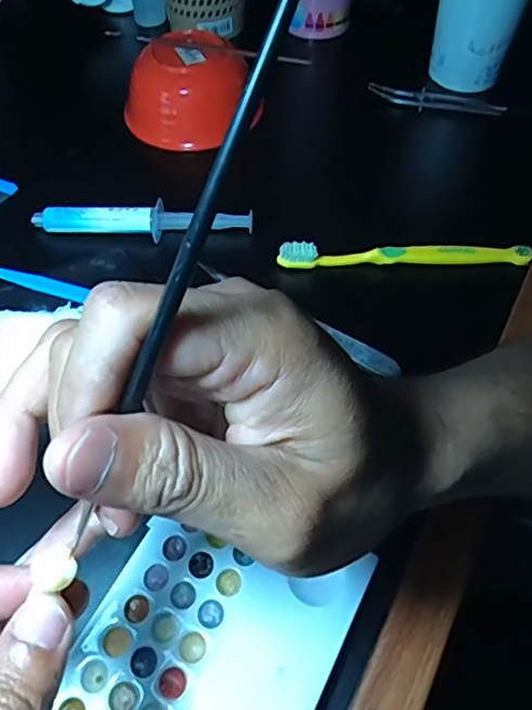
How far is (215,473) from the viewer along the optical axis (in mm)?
150

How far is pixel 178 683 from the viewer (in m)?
0.248

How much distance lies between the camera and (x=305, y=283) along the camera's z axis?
1.295 feet

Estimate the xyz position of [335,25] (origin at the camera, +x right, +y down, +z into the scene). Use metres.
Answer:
(0.063, -0.296, 0.522)

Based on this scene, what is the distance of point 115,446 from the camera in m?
0.139

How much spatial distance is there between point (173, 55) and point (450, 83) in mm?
226

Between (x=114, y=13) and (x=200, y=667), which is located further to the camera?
(x=114, y=13)

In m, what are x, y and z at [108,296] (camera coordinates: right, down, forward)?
(-0.037, -0.014, 0.140)

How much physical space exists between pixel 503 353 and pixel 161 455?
0.576 ft

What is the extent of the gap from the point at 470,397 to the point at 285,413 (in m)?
0.095

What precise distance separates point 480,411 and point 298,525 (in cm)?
9.7

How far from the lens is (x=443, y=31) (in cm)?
46.0

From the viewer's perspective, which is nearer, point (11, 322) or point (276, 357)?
point (276, 357)

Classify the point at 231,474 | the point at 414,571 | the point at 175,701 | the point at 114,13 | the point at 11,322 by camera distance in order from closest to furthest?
1. the point at 231,474
2. the point at 175,701
3. the point at 414,571
4. the point at 11,322
5. the point at 114,13

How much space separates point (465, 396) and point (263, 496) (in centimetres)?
10.4

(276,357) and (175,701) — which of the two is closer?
(276,357)

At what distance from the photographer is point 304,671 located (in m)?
0.249

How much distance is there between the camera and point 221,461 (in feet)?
0.499

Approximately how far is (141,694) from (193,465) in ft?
0.480

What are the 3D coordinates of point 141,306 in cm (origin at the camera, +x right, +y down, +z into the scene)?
(-2.9, -1.1, 13.8)

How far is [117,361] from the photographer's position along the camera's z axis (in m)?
0.140

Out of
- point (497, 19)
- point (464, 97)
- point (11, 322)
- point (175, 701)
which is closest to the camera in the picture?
point (175, 701)

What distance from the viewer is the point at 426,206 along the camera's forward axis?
65.2 centimetres
